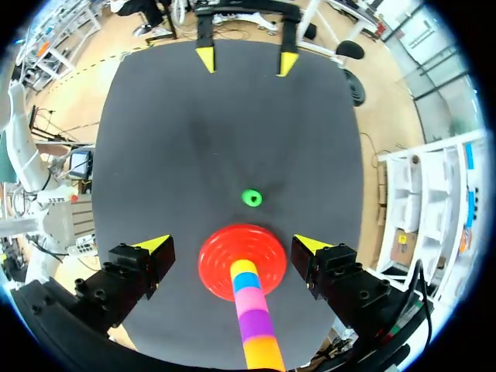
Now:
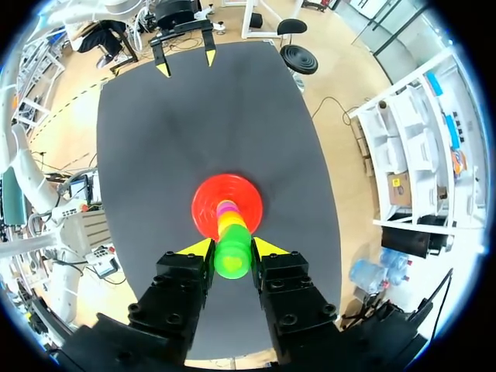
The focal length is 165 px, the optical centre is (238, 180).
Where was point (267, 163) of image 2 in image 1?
[306, 221]
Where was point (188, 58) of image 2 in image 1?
[240, 51]
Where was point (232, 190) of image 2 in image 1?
[256, 250]
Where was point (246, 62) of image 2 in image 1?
[311, 80]
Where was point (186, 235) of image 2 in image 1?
[187, 277]
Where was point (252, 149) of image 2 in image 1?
[294, 200]
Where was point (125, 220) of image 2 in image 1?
[116, 237]
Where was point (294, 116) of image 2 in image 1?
[349, 169]
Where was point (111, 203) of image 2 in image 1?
[104, 211]
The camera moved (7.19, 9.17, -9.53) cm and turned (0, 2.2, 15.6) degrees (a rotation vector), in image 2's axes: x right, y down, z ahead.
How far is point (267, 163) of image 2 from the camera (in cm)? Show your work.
Same point in image 1: (306, 221)
Lens distortion: too large to triangulate
Depth by eye: about 41.6 cm
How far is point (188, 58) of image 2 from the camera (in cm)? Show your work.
Same point in image 1: (240, 51)
Lens distortion: too large to triangulate
Depth by eye: about 42.3 cm
